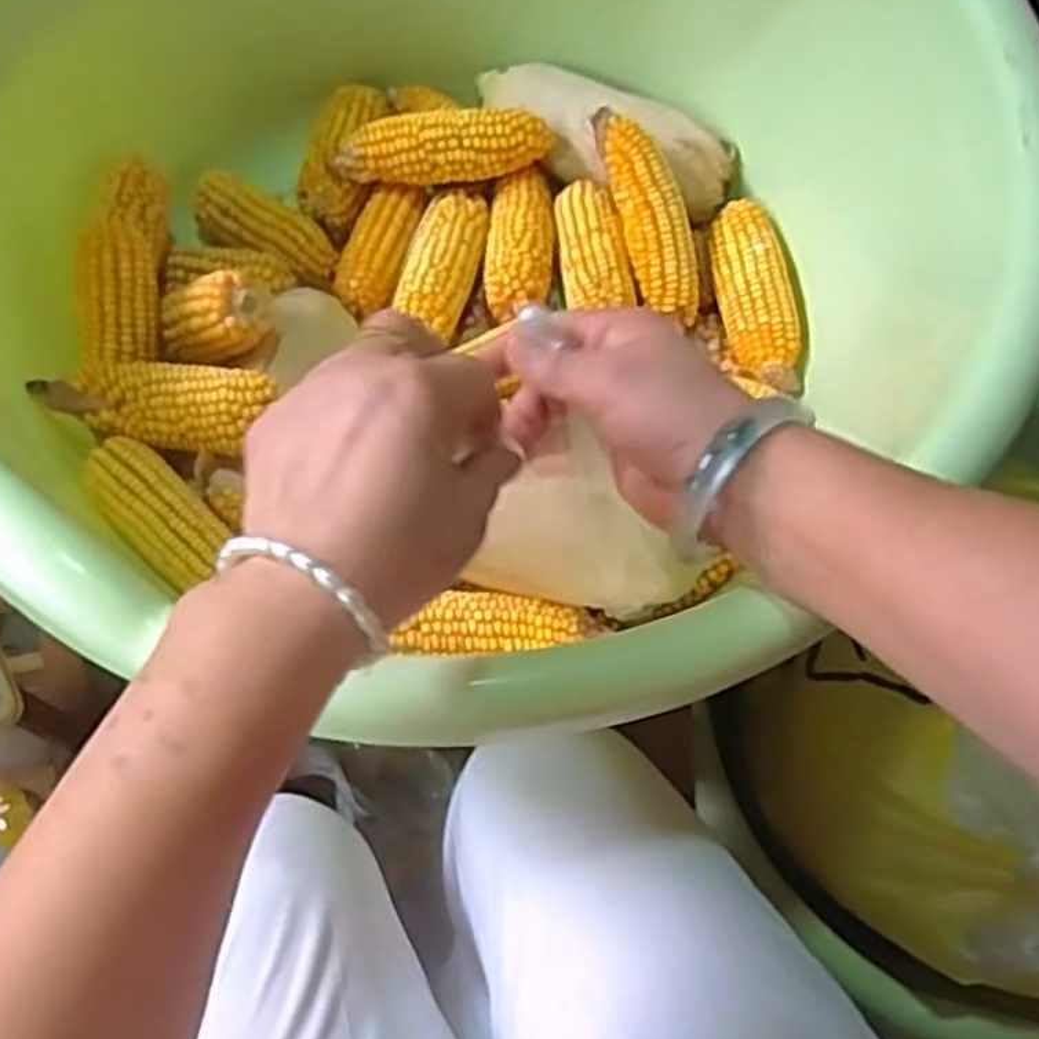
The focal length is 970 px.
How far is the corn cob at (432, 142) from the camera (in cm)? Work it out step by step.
Opposite edges: (337, 154), (556, 138)
True span ≈ 14.5 cm
Apparent span = √((556 - 337)² + (154 - 138)²) = 220 px
Distance from the camera = focal length × true span / apparent span = 970 × 14.5 / 220 = 63.9 cm
